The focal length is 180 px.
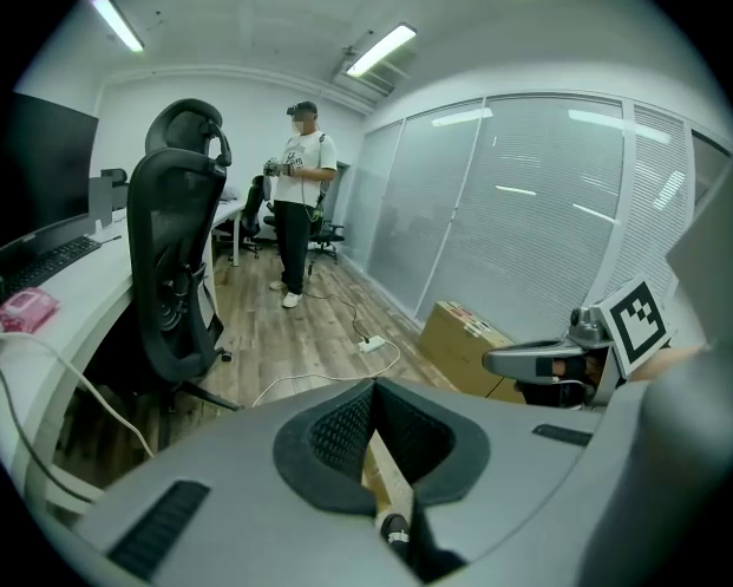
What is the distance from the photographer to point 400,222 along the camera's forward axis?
1.985 m

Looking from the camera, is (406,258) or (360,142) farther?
(360,142)

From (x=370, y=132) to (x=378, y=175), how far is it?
105.8 cm

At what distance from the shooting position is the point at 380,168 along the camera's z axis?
2.264m

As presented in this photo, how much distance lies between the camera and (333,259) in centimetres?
304.6

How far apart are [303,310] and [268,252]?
1.631 meters

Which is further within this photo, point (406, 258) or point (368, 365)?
point (406, 258)

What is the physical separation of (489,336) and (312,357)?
3.846 feet

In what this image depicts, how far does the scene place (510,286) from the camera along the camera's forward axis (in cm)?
105.5

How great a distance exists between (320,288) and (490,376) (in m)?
1.773

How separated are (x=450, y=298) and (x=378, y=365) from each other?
0.860 meters

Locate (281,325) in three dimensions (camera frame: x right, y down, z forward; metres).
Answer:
(-0.654, 0.245, 1.289)

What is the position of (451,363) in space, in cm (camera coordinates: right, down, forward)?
(62.0, 51.1, 118.0)

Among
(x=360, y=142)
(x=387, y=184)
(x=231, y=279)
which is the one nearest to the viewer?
(x=231, y=279)

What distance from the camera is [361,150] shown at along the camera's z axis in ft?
8.829

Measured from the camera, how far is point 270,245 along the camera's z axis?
2897mm

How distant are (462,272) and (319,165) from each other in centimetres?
141.8

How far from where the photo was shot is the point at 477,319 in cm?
119.1

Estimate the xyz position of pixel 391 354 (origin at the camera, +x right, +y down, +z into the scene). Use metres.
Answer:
(0.190, 0.473, 1.320)

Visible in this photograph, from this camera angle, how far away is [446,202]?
4.767ft

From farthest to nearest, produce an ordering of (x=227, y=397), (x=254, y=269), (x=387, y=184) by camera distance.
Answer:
(x=387, y=184), (x=254, y=269), (x=227, y=397)

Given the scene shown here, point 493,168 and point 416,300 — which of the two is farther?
point 416,300

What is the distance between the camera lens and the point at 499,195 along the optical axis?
105.2 centimetres
